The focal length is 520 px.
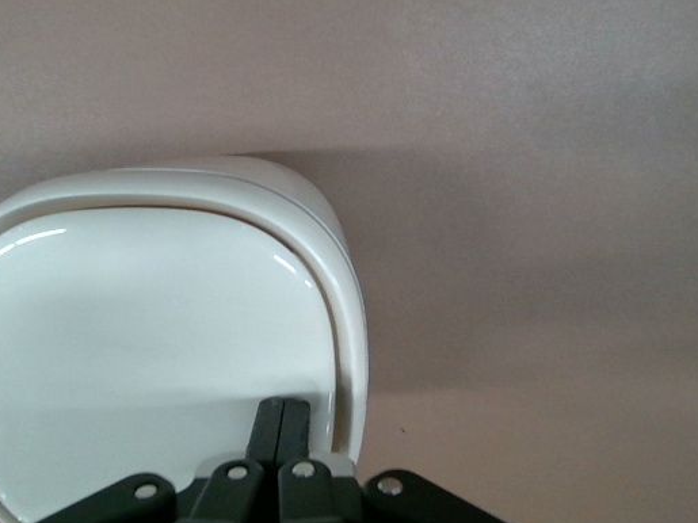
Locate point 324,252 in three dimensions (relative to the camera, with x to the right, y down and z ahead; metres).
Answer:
(-0.007, -0.003, 0.149)

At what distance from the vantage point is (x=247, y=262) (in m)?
0.143

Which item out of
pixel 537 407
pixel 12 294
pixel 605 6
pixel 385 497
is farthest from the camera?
pixel 537 407

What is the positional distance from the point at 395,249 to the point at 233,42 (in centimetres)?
13.7

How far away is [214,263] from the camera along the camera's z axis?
0.469 ft

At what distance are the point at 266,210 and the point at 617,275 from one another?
0.227 m

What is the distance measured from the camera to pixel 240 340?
151mm

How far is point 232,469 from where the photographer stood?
111 millimetres

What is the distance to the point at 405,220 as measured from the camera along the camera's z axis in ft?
0.927

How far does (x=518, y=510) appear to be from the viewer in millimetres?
335

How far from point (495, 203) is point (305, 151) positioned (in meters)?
0.105

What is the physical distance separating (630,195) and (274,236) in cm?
22.0

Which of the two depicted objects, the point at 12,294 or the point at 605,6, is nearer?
the point at 12,294

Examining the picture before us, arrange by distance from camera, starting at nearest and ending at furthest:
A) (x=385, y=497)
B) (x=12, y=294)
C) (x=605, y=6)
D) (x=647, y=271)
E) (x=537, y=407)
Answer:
(x=385, y=497) → (x=12, y=294) → (x=605, y=6) → (x=647, y=271) → (x=537, y=407)

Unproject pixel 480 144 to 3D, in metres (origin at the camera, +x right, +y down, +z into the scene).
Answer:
(0.068, -0.061, 0.273)

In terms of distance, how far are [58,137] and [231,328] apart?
0.187m

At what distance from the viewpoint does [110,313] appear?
0.146 meters

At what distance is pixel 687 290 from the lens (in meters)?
0.298

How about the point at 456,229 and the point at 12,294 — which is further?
the point at 456,229

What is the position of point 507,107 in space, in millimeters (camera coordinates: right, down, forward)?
(81, -79, 268)

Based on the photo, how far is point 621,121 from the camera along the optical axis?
0.271m

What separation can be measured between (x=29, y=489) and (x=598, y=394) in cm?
28.9

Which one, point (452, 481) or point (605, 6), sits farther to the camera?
point (452, 481)
